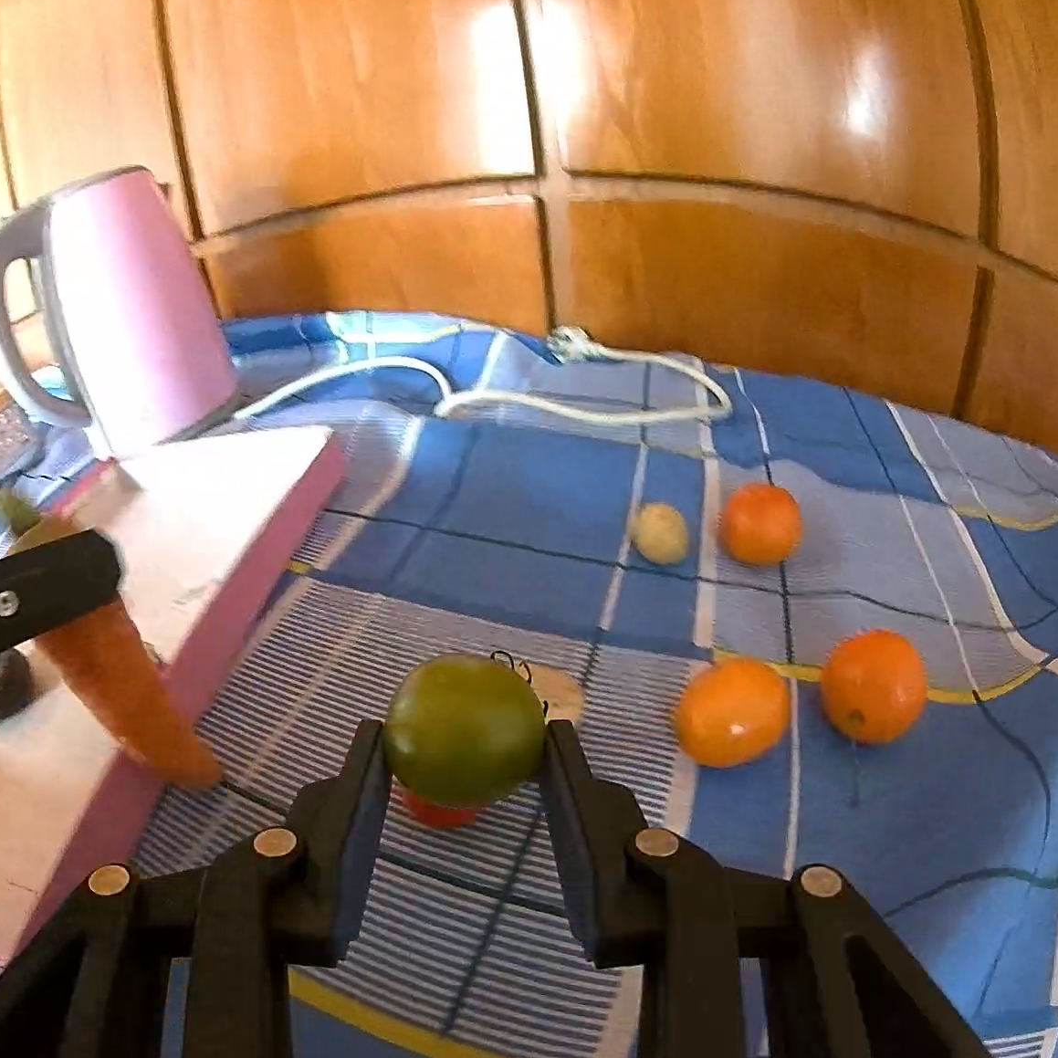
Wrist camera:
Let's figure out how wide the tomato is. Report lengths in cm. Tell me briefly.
My estimate is 3.4 centimetres.

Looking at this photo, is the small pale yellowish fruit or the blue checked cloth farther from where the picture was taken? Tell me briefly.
The farther one is the small pale yellowish fruit.

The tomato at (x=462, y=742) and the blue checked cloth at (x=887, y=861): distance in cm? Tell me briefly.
My estimate is 14.5 centimetres.

